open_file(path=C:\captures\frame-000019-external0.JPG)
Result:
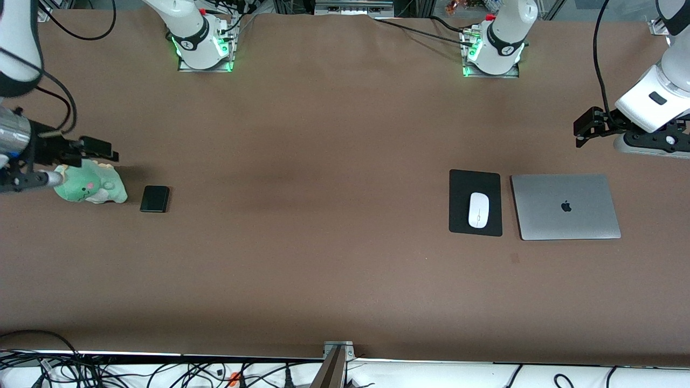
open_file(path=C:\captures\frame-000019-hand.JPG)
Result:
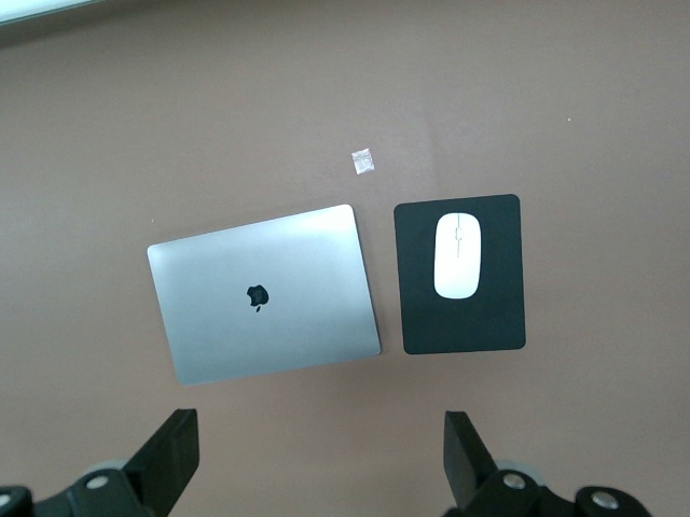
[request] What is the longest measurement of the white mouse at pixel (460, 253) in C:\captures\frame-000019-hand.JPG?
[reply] 0.114 meters.
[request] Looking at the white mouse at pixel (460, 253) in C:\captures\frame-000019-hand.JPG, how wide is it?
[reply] 0.059 meters.
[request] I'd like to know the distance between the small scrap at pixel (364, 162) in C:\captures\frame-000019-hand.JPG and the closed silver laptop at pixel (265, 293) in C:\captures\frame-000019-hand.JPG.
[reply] 0.224 meters.
